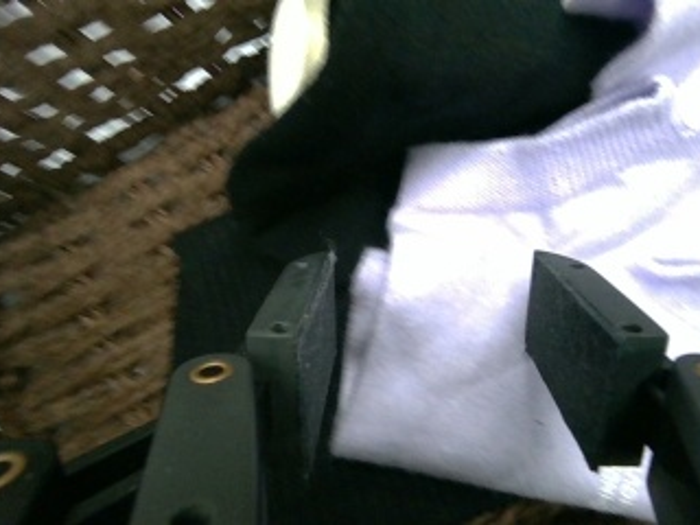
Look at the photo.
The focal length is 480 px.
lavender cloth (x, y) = column 578, row 184
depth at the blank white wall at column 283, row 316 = not in the image
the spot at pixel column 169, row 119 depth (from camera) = 16.5 cm
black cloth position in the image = column 445, row 75
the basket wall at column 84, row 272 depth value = 15.6 cm
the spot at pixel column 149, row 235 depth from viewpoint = 15.7 cm
